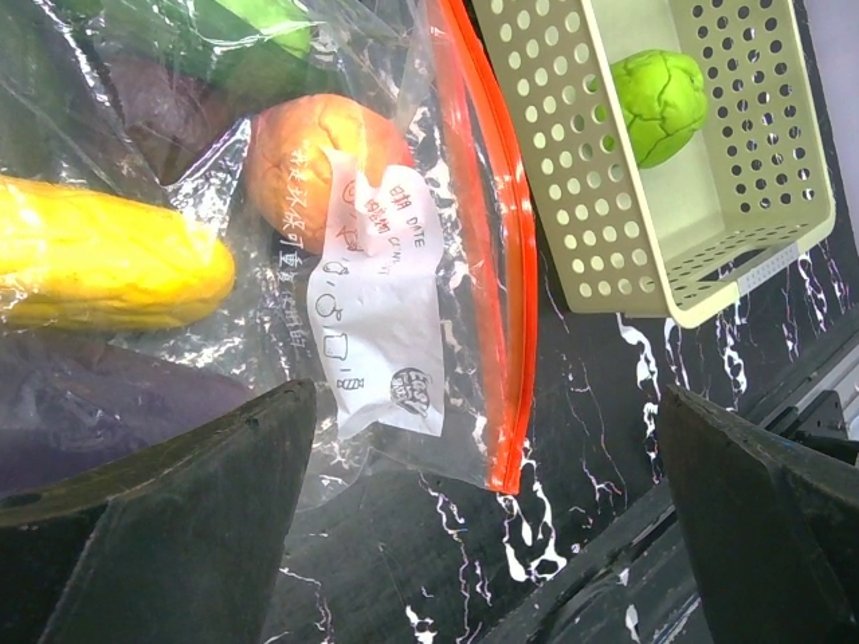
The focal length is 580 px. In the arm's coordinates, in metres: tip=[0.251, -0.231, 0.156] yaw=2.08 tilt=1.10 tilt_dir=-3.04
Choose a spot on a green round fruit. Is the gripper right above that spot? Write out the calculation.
Green round fruit: pixel (659, 81)
Spot straight below the gripper: (338, 389)
Error right in the image ≈ 0.177 m
Error up in the image ≈ 0.171 m
Image right, in the arm's axes = (cos(yaw), sin(yaw)) = (cos(2.08), sin(2.08)) = (-0.487, 0.873)
Image up, in the arm's axes = (-sin(yaw), cos(yaw)) = (-0.873, -0.487)
Move = error right × image right + error up × image up = 0.177 × (-0.487, 0.873) + 0.171 × (-0.873, -0.487) = (-0.235, 0.071) m
New position = tip + move = (0.251, -0.231) + (-0.235, 0.071) = (0.016, -0.160) m
Length of the move = √((-0.235)² + 0.071²) = 0.245 m
Lined up (within 0.02 m)? 0.245 ≥ 0.02, so no
